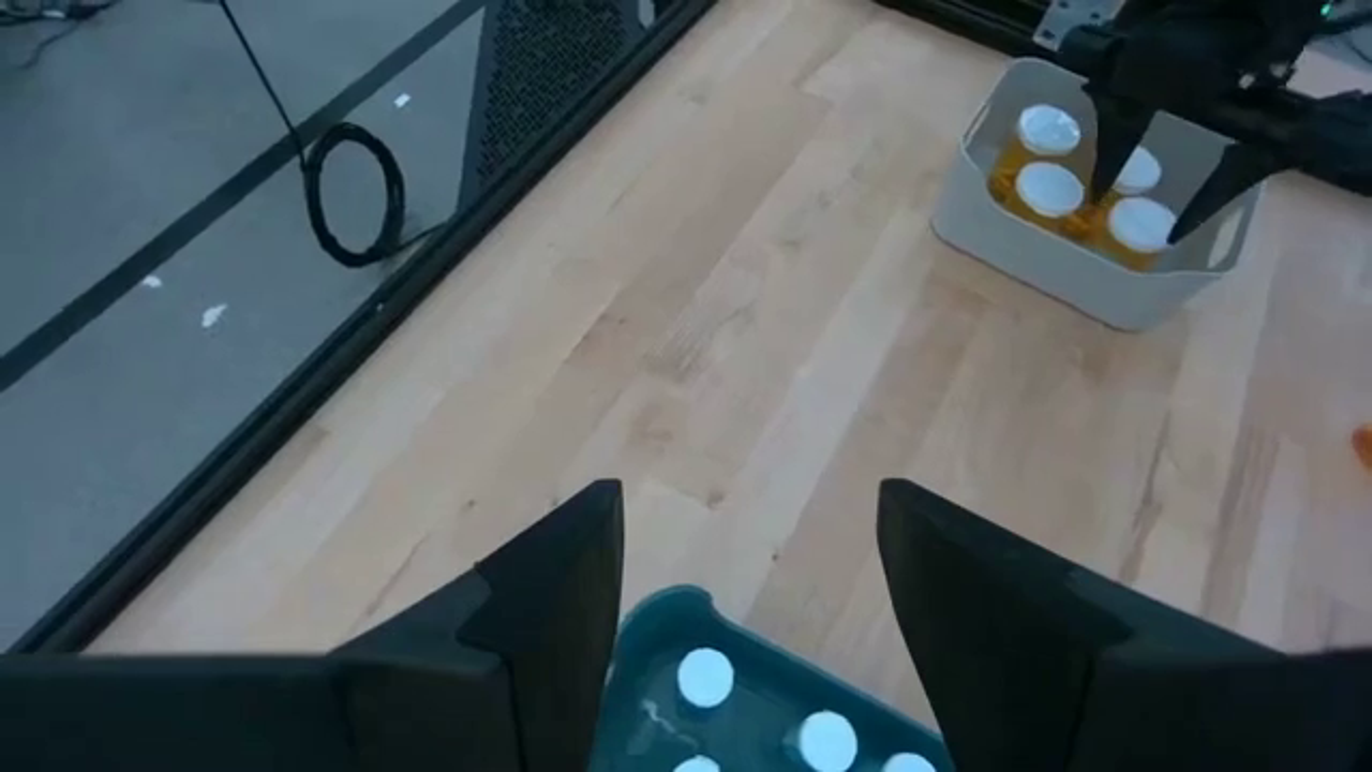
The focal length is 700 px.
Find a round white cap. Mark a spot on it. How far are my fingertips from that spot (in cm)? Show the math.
Where the fingertips would meet: pixel (755, 513), depth ≈ 11.0 cm
Round white cap: pixel (702, 672), depth ≈ 32.8 cm
Ahead = object depth - fingertip depth = 32.8 - 11.0 = 21.8 cm
Right of the fingertips ≈ -0.5 cm
Down from the fingertips ≈ 11.4 cm
Straight-line distance = √(ahead² + right² + down²) = √(21.8² + (-0.5)² + 11.4²) = 24.6 cm
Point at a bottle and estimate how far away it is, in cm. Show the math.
Position in the image: (1141, 221)
Edge pixels: (1107, 222), (1168, 244)
Span in pixels = √((1168 - 1107)² + (244 - 222)²) = 65 px
True span ≈ 4.1 cm
Distance from the camera = focal length · true span / span in pixels = 700 · 4.1 / 65 = 44.2 cm
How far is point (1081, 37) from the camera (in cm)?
43.5
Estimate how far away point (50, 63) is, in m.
1.728
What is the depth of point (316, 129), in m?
1.691
